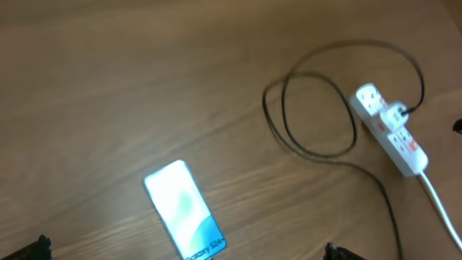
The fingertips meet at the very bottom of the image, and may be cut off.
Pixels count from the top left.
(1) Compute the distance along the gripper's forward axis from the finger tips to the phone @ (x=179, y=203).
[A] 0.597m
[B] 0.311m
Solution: B
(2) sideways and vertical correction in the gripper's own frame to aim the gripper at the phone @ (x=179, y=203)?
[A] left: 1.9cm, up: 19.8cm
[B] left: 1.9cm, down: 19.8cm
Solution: B
